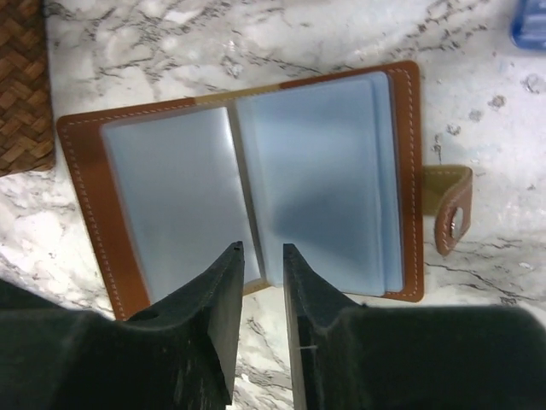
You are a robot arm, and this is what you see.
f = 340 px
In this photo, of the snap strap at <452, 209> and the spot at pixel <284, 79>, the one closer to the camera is the snap strap at <452, 209>.
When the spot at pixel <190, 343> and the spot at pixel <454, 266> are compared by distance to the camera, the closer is the spot at pixel <190, 343>.
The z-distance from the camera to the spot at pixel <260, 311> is 20.7 cm.
